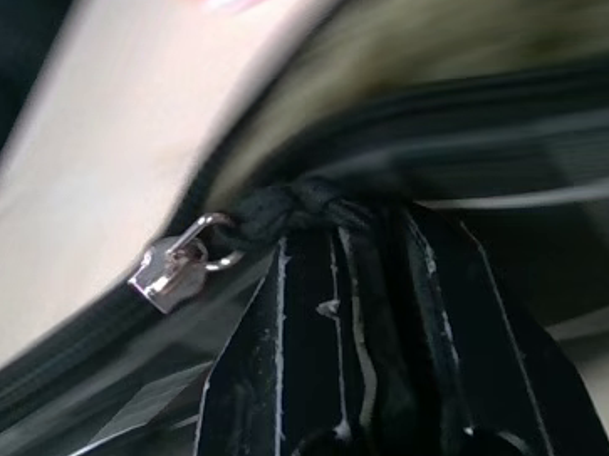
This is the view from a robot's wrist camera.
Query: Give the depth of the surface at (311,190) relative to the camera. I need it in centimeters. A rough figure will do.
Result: 9 cm from the camera.
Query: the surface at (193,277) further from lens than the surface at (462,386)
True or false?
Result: True.
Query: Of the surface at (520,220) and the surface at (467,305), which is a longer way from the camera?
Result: My answer is the surface at (520,220).
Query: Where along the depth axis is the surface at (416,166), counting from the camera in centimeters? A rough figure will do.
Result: It's 9 cm away.
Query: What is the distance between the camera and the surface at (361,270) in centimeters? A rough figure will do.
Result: It's about 8 cm away.
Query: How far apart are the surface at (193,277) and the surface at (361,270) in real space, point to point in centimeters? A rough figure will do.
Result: About 3 cm.
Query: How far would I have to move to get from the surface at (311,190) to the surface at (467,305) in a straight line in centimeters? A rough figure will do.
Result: Roughly 3 cm in a straight line.
